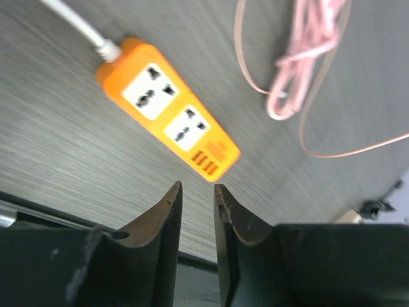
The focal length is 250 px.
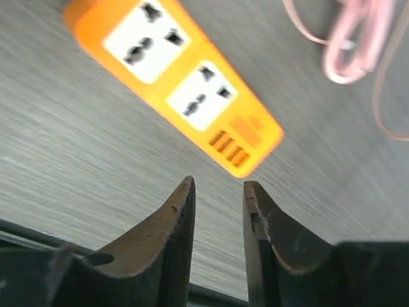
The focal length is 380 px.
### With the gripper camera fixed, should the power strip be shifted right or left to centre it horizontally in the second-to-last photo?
right

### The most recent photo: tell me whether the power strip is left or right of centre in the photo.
left

